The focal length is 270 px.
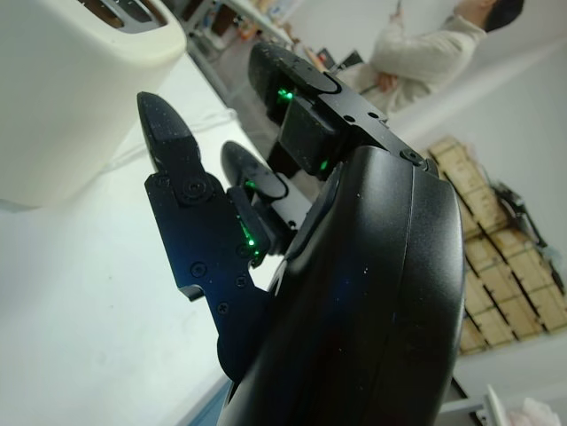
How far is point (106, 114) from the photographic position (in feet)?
0.54

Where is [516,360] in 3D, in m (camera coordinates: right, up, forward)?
(2.676, -1.675, 2.881)

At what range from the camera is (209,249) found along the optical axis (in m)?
0.07

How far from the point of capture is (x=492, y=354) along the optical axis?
117.17 inches

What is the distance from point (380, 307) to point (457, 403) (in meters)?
1.81

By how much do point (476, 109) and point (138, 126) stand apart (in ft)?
12.18

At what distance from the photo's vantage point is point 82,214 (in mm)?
241

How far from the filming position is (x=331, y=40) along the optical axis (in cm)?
330.4

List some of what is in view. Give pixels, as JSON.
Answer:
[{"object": "light sleeve", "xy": [425, 58]}]

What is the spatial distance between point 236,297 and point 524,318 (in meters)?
3.99

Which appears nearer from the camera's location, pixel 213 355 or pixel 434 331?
pixel 434 331

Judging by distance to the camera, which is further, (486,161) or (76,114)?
(486,161)

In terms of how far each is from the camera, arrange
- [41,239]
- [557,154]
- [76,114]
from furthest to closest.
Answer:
[557,154], [41,239], [76,114]

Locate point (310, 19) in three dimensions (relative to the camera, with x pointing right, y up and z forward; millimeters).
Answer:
(433, 2396, 3347)

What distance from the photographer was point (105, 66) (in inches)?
5.32

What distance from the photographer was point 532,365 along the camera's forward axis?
2818 mm

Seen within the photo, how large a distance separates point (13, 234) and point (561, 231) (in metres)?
4.19

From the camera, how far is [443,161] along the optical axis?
3.00 metres
